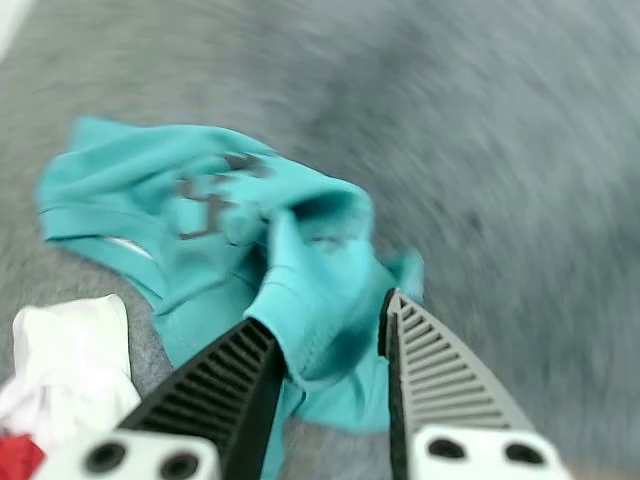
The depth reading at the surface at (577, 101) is 23.9 centimetres.
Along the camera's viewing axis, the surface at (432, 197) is 25.2 centimetres out.
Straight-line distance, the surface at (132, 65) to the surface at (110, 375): 20.5 centimetres.
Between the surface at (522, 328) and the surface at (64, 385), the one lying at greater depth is the surface at (64, 385).
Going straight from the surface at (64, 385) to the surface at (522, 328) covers 27.2 centimetres.
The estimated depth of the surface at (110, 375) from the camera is 28.8 centimetres.
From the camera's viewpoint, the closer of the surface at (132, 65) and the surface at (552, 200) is the surface at (552, 200).
